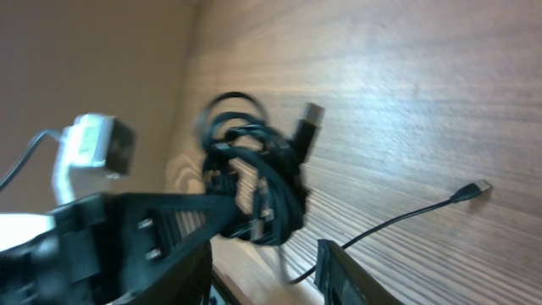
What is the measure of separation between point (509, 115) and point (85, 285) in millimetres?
309

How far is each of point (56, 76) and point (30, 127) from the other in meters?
0.137

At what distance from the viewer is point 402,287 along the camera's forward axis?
0.254m

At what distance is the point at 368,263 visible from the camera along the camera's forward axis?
0.933 feet

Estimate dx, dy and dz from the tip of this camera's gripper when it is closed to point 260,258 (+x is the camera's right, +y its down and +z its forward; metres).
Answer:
(-0.012, 0.132, 0.332)

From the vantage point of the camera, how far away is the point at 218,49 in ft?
2.160

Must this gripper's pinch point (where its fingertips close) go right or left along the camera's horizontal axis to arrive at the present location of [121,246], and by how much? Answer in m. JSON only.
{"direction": "left", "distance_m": 0.093}

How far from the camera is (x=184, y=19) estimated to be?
2.661 ft

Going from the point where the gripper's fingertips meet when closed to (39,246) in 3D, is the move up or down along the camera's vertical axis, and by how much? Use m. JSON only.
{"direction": "down", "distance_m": 0.024}

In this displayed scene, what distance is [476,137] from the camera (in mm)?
224

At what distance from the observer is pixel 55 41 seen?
0.660 meters

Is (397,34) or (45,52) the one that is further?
(45,52)

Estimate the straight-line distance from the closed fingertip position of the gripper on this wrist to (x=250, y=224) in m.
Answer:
0.099

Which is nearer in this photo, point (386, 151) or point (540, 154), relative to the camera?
point (540, 154)

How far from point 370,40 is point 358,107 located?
0.079 meters

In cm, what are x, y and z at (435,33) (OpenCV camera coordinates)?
(16.0, -11.3, 25.9)

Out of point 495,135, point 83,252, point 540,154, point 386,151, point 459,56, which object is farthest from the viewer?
point 386,151

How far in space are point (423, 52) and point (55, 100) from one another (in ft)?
2.611

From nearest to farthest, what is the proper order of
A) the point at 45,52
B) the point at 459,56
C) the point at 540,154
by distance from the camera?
the point at 540,154, the point at 459,56, the point at 45,52

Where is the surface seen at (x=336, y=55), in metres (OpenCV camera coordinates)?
(0.089, -0.125, 0.357)

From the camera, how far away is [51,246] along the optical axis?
0.522 ft

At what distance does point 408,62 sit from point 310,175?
0.574ft

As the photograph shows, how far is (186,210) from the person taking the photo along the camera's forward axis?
0.189 metres

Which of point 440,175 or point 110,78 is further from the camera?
point 110,78

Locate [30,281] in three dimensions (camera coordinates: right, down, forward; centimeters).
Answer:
(-14.2, 7.8, 16.3)

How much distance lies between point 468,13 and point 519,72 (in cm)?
7.1

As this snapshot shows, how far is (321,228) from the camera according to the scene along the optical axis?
33.9 centimetres
